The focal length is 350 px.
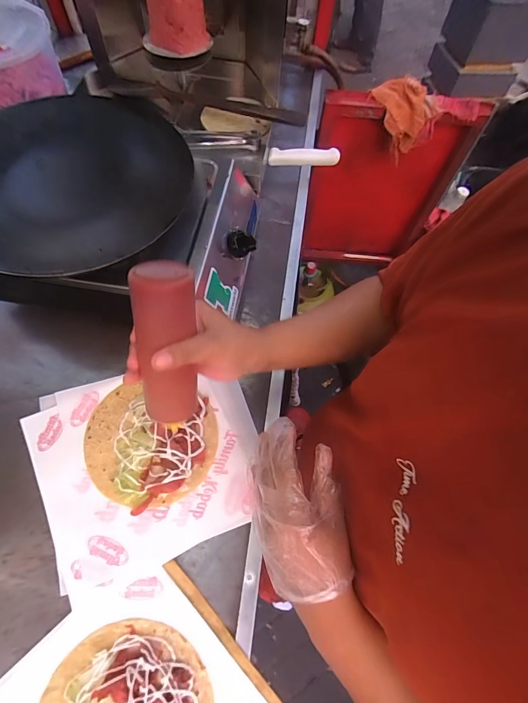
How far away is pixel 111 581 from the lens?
1.352 feet

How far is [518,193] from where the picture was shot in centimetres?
23.4

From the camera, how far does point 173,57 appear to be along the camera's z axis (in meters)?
0.641

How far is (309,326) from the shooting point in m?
0.429

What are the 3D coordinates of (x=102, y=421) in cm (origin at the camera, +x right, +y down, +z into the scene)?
(-22.6, 9.8, 49.2)

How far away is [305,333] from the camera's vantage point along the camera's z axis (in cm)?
42.5

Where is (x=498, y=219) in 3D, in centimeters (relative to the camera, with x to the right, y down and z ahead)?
(15.9, -8.9, 23.8)

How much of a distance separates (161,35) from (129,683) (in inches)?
37.11

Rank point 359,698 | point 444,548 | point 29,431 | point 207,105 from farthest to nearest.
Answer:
point 207,105 → point 29,431 → point 359,698 → point 444,548

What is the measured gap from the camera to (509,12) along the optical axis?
33.90 inches

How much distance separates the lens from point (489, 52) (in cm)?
93.7

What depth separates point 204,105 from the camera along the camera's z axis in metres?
0.738

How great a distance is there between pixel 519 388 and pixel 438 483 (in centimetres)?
8.1

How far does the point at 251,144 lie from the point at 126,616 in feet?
2.581

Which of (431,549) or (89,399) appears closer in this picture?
(431,549)

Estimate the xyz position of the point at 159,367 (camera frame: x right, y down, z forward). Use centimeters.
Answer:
(-9.8, 1.5, 32.9)

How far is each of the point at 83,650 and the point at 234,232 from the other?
0.560 meters

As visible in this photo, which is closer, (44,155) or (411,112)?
(44,155)

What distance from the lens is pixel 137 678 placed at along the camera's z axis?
0.370m

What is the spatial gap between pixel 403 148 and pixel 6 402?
1.130m

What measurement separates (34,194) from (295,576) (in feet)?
1.812

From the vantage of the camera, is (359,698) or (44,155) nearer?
(359,698)

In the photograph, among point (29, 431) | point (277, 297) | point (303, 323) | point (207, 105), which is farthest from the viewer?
point (207, 105)
